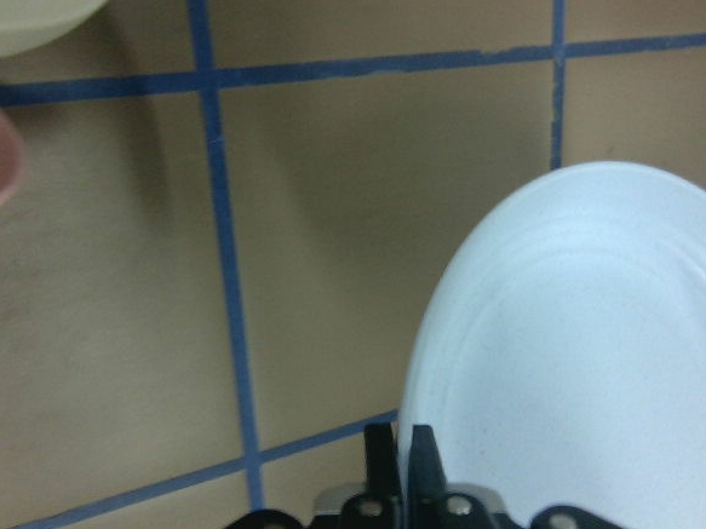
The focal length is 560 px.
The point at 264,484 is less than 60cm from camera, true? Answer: yes
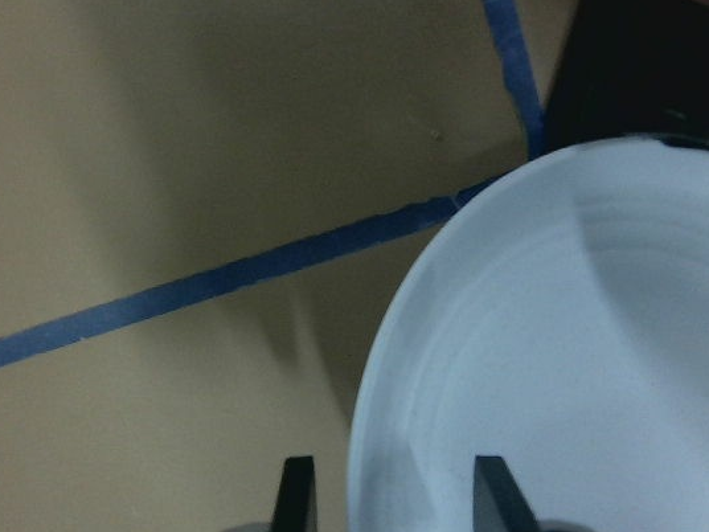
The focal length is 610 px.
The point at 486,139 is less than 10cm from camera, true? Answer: no
